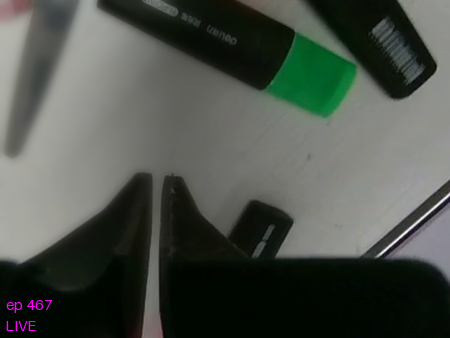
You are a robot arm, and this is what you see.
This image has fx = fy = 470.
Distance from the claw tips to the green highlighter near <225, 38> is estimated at 64 mm.
